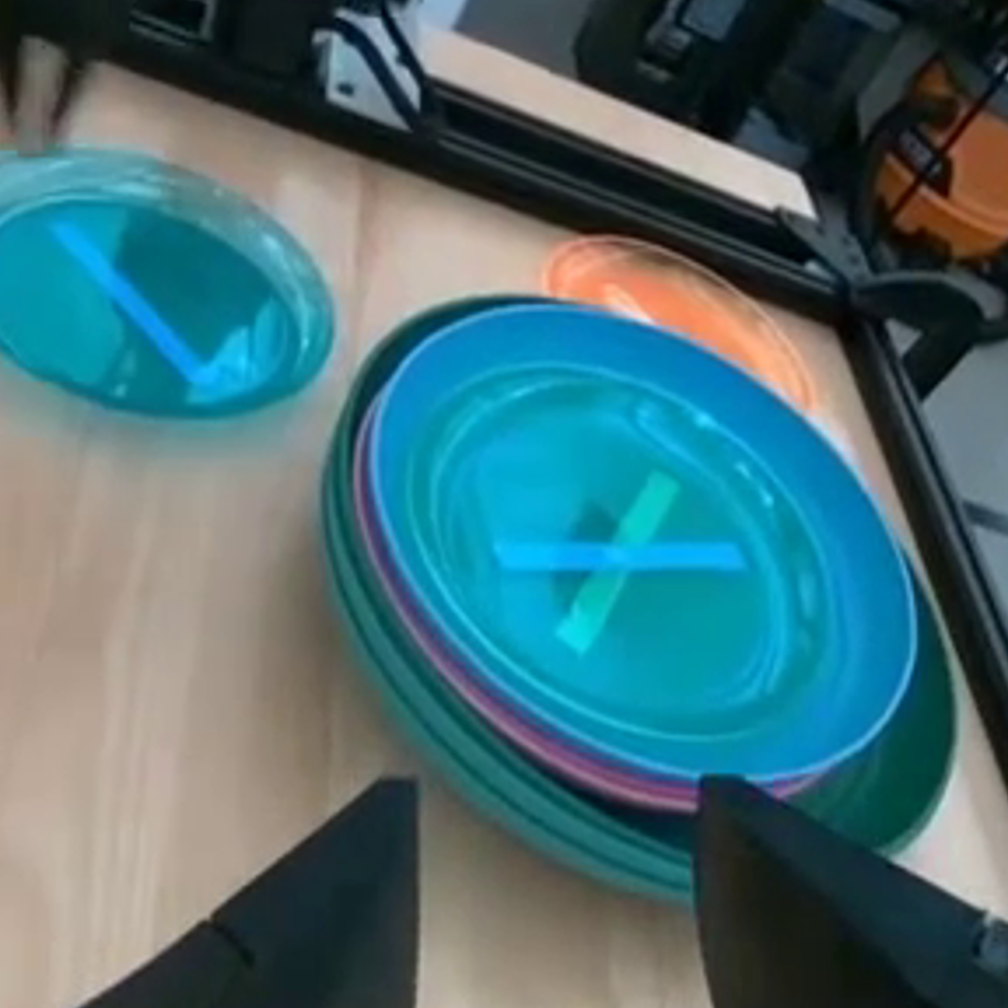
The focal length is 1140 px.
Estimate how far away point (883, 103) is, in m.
2.769
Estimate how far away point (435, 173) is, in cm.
58.7
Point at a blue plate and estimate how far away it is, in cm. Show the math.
Position in the image: (628, 526)
Endpoints: (406, 360), (871, 737)
Size in the image = sqrt((871 - 406)^2 + (737 - 360)^2) = 599 px
True size ≈ 19.1 cm
Distance = focal length * true size / size in the image = 1140 * 19.1 / 599 = 36.4 cm
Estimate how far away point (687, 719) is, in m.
0.351
